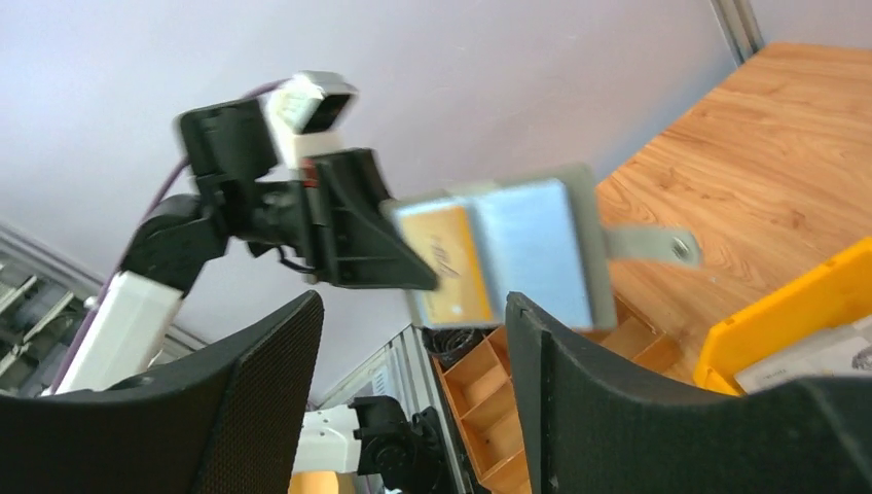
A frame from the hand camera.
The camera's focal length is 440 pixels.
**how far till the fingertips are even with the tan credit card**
12.6 cm

